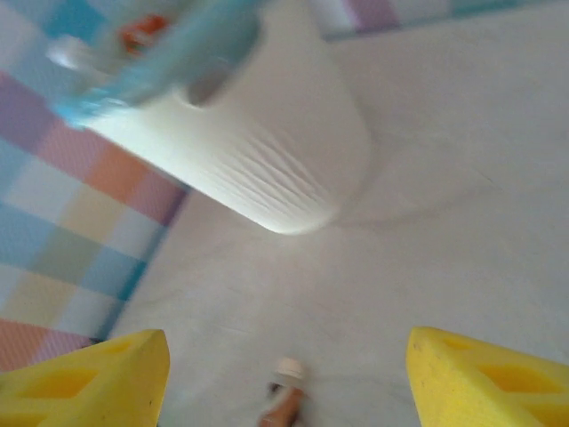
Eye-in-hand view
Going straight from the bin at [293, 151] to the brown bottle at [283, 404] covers 0.262 metres.
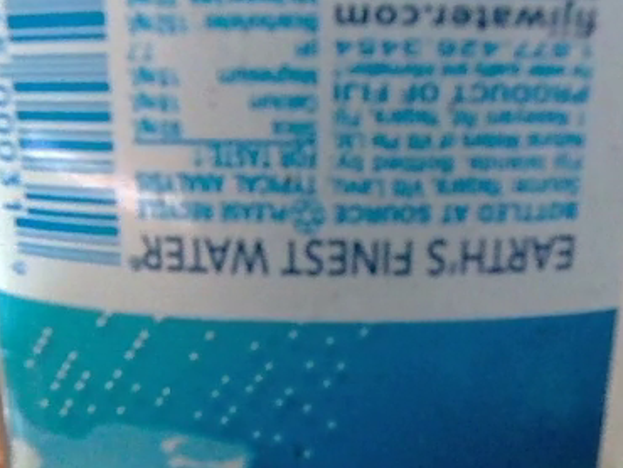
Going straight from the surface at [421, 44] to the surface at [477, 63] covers 0.004 metres.
